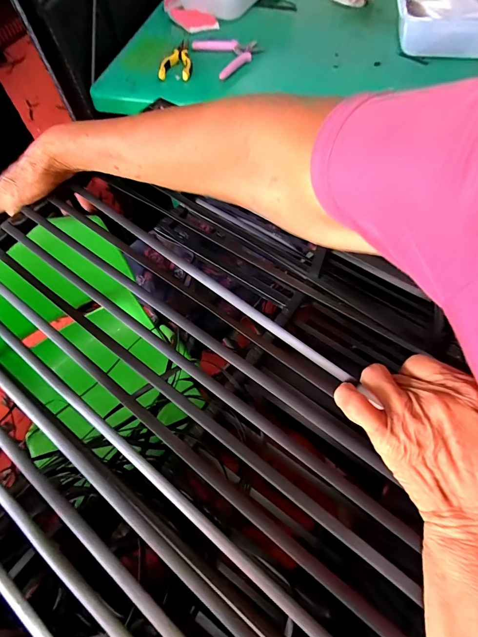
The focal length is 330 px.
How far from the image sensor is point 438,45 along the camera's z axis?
64.5 centimetres

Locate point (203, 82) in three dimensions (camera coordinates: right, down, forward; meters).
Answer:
(-0.072, -0.477, 0.661)

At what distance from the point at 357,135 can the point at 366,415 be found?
0.161 metres

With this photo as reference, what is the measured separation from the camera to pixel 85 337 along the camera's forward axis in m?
0.474

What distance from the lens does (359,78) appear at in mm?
676

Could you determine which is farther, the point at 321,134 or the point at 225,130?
the point at 225,130

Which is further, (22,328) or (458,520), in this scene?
(22,328)

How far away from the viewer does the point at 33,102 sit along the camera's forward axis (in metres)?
1.488

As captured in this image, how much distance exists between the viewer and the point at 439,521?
0.622 ft

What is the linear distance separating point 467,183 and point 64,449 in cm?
28.5

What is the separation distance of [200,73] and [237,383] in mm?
637

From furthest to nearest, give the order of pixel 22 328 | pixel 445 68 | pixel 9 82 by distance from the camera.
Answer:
pixel 9 82 > pixel 445 68 > pixel 22 328

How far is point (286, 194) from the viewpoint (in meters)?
0.228

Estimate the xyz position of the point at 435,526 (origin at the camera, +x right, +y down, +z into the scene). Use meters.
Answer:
(0.115, 0.121, 0.191)

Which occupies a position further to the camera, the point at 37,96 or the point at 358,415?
the point at 37,96

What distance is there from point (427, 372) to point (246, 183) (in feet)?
0.613

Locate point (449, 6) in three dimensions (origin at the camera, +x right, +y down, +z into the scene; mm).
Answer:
(399, -591, 620)

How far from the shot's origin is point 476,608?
0.540ft

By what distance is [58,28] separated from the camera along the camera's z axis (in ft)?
1.887

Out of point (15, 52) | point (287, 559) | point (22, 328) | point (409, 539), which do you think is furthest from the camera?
point (15, 52)

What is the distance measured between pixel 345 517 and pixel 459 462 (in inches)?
9.02

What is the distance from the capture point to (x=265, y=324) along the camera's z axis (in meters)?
0.269

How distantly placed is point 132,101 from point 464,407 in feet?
2.513
